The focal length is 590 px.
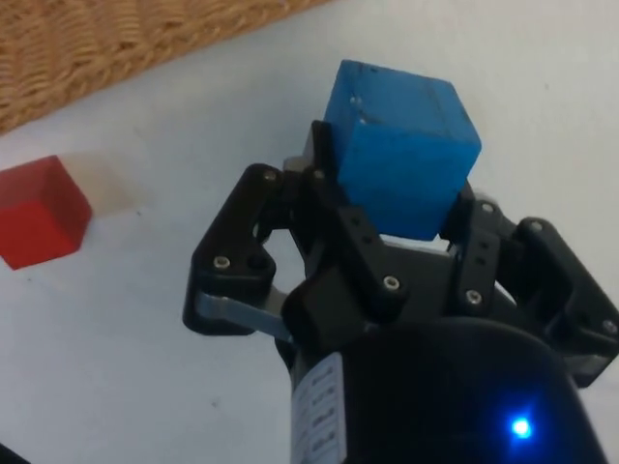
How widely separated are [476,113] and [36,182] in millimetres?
295

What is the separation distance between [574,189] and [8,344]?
48.8 centimetres

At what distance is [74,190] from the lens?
410 millimetres

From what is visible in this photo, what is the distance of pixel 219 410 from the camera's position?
0.61 metres

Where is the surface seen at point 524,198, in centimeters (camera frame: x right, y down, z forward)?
(16.6, -3.4, 46.1)

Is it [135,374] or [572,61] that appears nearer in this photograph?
[572,61]

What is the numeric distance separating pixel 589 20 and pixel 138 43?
0.27 meters

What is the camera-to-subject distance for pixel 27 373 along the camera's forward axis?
0.54 metres

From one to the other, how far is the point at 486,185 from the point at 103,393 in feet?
1.32

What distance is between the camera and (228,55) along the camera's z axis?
1.192ft

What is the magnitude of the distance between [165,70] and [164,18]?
0.236 ft

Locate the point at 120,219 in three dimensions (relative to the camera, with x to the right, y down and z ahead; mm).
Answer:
(-142, -17, 438)

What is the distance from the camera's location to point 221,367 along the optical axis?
56.3 centimetres

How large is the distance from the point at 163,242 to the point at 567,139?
309 millimetres

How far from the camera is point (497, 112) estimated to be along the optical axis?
0.41 m

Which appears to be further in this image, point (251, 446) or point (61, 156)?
point (251, 446)

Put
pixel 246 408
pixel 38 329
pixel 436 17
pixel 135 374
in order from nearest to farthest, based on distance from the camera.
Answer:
pixel 436 17
pixel 38 329
pixel 135 374
pixel 246 408

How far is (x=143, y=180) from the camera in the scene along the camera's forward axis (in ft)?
1.37

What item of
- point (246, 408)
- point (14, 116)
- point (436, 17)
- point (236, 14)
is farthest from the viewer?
point (246, 408)

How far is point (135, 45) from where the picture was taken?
296 mm

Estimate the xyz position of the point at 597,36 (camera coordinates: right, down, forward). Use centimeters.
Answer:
(18.2, -13.2, 37.8)

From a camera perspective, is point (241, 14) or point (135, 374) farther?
point (135, 374)

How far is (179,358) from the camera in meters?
0.55
